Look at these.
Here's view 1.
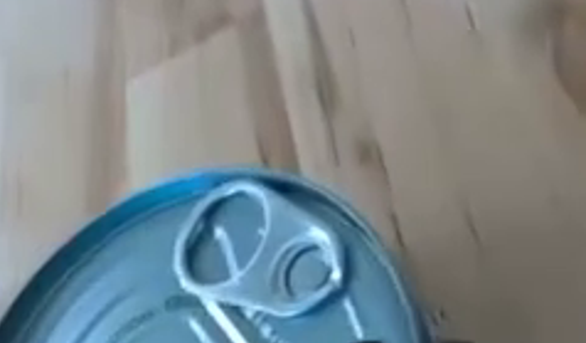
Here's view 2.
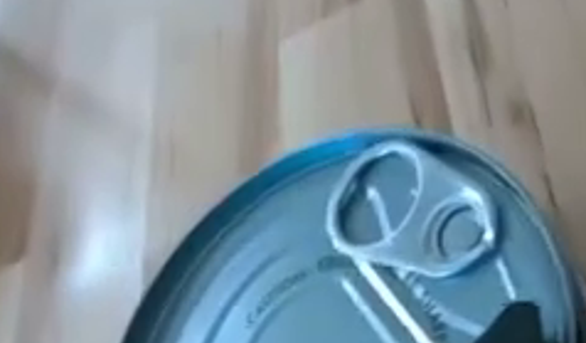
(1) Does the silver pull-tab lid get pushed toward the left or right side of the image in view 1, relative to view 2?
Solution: left
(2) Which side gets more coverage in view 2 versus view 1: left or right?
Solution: left
